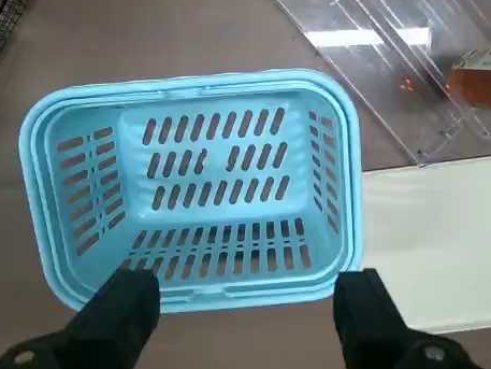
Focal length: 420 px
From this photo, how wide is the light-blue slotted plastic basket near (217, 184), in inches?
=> Looks like 12.6 inches.
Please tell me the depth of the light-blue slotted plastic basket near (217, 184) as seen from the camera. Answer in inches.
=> Close to 22.8 inches.
